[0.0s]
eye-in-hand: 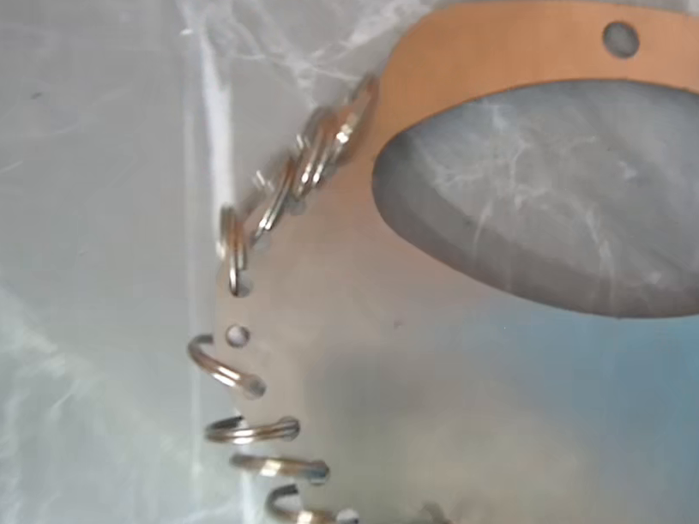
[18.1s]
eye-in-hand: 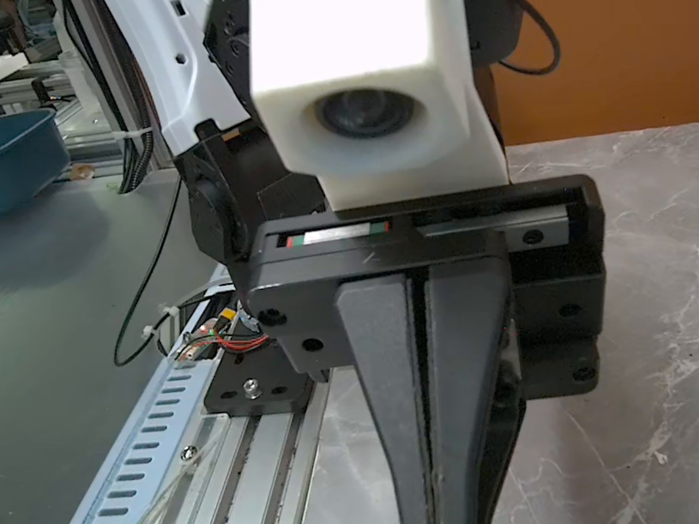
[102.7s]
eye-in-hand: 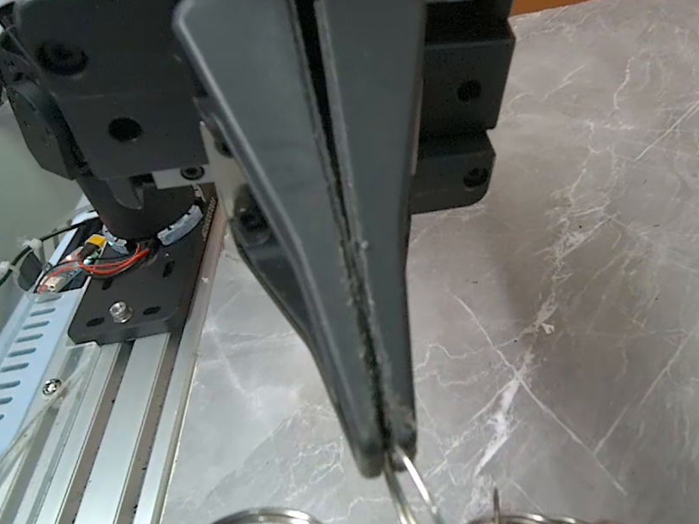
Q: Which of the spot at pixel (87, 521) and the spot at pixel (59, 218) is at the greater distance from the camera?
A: spot at pixel (59, 218)
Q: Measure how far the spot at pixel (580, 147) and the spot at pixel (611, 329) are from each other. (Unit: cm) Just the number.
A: 16.5
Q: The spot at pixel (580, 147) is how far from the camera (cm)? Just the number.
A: 40.0
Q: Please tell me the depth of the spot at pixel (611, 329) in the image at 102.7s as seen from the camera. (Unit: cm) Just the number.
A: 28.2
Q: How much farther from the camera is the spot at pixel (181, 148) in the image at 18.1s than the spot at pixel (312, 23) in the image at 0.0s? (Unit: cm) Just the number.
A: 22.5
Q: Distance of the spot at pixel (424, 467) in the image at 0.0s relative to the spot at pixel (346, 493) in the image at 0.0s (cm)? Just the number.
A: 1.7
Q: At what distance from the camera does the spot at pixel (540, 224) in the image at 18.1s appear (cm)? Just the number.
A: 15.2
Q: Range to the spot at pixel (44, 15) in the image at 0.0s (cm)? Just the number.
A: 14.7
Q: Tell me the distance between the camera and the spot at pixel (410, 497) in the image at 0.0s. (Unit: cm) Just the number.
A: 12.5
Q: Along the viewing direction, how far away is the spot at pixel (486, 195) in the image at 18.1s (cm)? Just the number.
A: 16.0
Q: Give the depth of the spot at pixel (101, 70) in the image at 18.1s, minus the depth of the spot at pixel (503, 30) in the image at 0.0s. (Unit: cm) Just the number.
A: 57.1
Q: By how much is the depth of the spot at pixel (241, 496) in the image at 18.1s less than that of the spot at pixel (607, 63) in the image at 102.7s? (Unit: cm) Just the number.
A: 13.1
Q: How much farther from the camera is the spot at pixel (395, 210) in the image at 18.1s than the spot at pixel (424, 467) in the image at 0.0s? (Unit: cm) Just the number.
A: 4.1
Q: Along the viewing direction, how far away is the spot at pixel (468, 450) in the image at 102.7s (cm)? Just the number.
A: 25.8
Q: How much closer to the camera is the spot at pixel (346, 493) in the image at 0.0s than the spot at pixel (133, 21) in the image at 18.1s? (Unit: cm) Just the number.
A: 21.1
